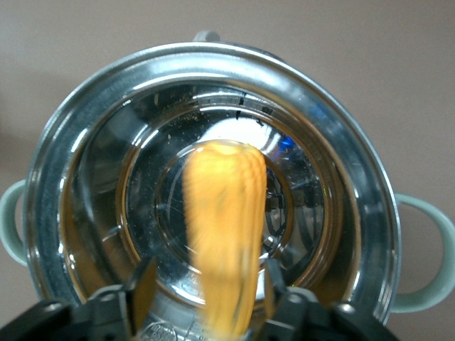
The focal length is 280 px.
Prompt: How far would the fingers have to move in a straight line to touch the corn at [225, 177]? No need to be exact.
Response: 6 cm.

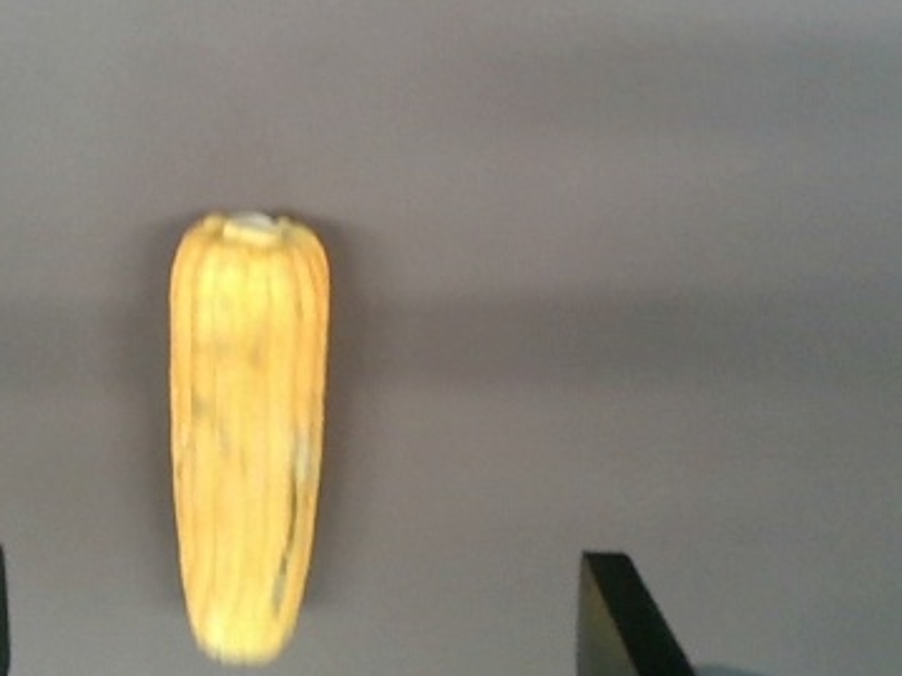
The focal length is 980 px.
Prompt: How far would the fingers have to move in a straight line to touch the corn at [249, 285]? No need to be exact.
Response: 13 cm.

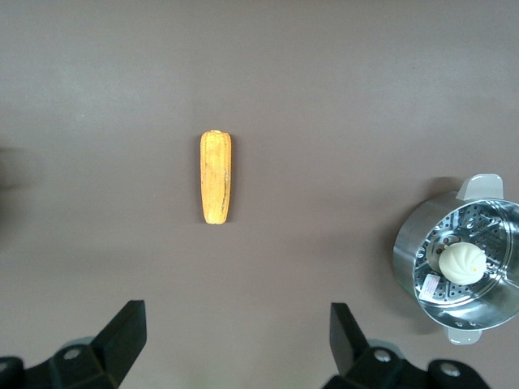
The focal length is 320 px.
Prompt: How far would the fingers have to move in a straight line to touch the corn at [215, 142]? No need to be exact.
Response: 37 cm.

